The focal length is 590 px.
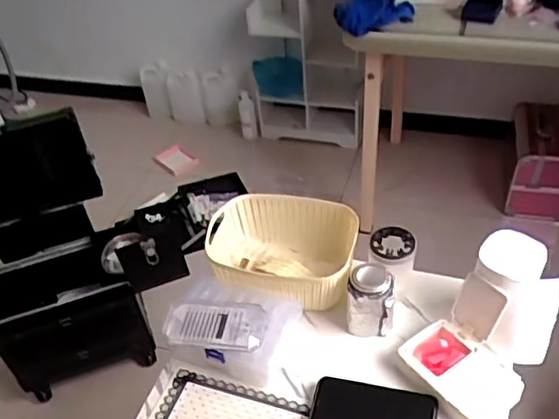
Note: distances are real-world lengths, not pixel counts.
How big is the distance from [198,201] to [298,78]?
86.2 cm

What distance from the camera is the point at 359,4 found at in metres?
1.52

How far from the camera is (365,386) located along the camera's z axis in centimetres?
72.9

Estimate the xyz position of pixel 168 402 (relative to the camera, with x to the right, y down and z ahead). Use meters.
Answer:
(-0.145, 0.251, 0.753)

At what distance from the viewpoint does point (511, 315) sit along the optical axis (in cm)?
72.6

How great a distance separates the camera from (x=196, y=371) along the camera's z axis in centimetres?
78.9

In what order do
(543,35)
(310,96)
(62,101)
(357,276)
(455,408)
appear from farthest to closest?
1. (62,101)
2. (310,96)
3. (543,35)
4. (357,276)
5. (455,408)

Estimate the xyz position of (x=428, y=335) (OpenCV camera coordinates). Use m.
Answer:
(0.197, 0.168, 0.773)

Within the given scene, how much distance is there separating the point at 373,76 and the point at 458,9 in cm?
29.0

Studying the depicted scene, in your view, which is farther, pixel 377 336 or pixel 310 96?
pixel 310 96

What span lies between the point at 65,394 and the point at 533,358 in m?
1.29

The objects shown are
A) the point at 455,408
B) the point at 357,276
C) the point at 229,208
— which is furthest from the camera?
the point at 229,208

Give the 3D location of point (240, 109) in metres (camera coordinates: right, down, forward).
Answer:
(-0.157, -0.400, 2.463)

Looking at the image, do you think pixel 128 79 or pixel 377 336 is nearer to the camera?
pixel 377 336

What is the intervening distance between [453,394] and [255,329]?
0.847 feet

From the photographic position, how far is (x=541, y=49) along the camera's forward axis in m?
1.38

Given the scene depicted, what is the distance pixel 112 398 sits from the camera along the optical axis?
1.65 m

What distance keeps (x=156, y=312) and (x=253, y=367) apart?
0.88 metres

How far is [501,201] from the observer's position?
79.91 inches

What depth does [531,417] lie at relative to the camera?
1397mm

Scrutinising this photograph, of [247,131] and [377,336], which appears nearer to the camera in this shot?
[377,336]

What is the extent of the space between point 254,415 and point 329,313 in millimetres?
194

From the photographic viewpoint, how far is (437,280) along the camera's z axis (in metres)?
0.86
